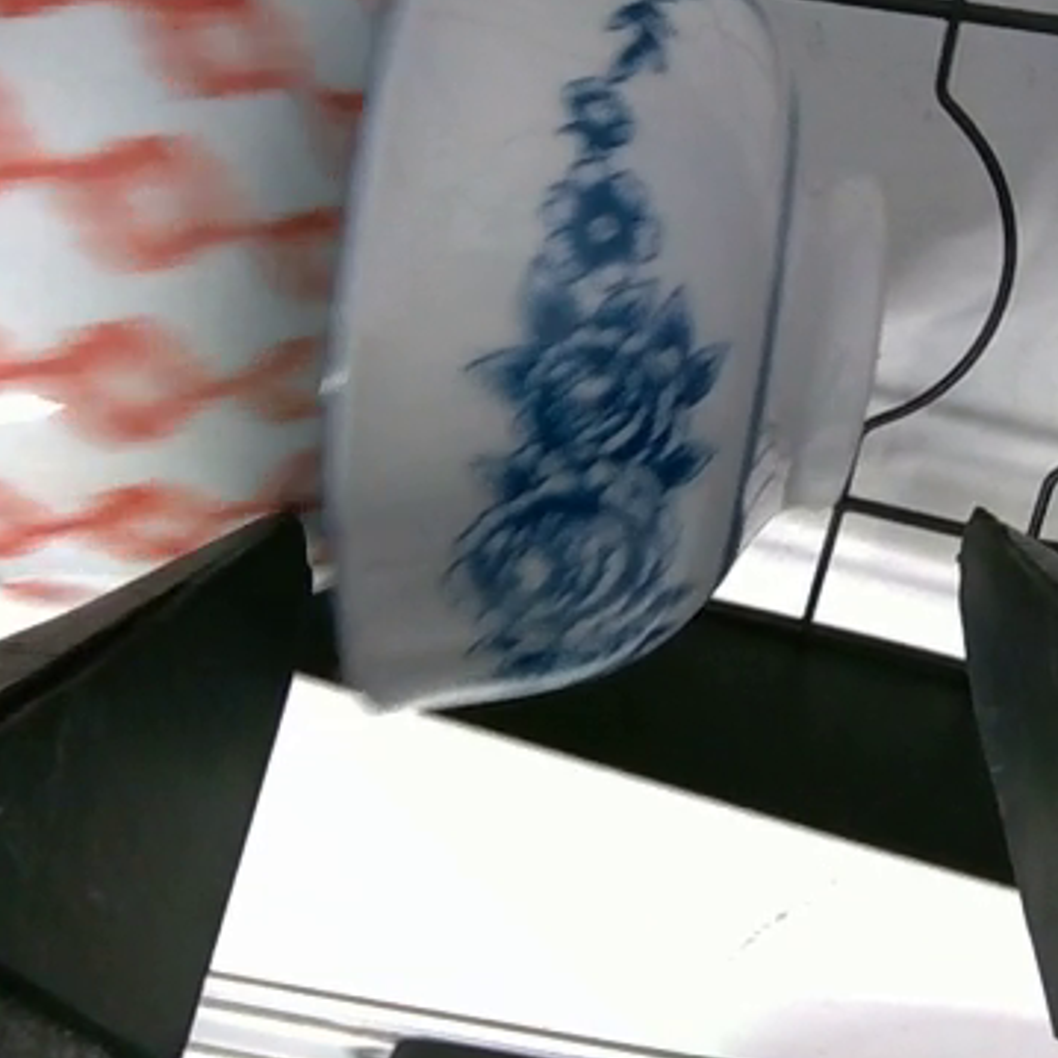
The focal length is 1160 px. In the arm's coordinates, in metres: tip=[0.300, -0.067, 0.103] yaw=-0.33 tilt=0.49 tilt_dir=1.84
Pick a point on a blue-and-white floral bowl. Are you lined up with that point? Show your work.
Blue-and-white floral bowl: pixel (608, 319)
Going straight down, the gripper lands at: (627, 544)
Gap right in the image ≈ 0.005 m
Gap up in the image ≈ 0.039 m
Image right, in the arm's axes = (cos(yaw), sin(yaw)) = (cos(-0.33), sin(-0.33)) = (0.946, -0.324)
Image up, in the arm's axes = (-sin(yaw), cos(yaw)) = (0.324, 0.946)
Move = gap right × image right + gap up × image up = 0.005 × (0.946, -0.324) + 0.039 × (0.324, 0.946) = (0.017, 0.035) m
New position = tip + move = (0.300, -0.067) + (0.017, 0.035) = (0.317, -0.032) m
Length of the move = √(0.017² + 0.035²) = 0.039 m
Lined up (within 0.02 m)? 0.039 ≥ 0.02, so no
